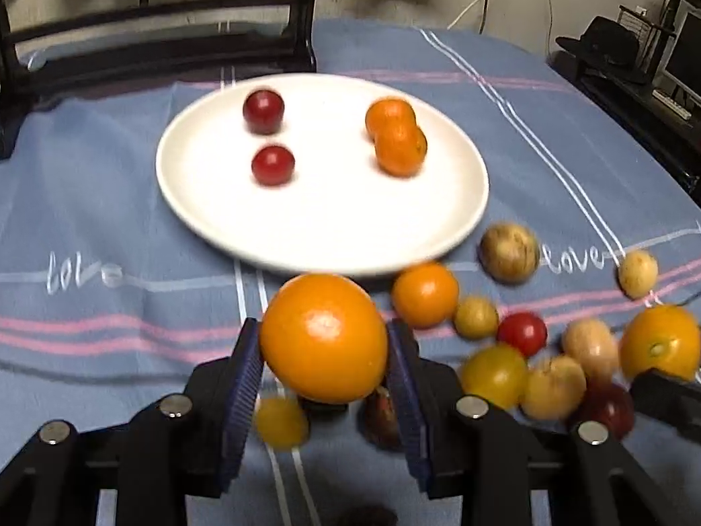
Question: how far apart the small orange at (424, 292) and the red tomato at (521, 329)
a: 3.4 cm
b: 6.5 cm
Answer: b: 6.5 cm

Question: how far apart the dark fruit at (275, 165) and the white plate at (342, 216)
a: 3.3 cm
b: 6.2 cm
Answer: b: 6.2 cm

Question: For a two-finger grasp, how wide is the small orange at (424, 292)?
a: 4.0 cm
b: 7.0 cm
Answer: a: 4.0 cm

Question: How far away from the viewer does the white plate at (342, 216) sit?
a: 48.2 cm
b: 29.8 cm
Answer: b: 29.8 cm

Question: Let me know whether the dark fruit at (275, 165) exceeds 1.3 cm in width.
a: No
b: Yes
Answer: b: Yes

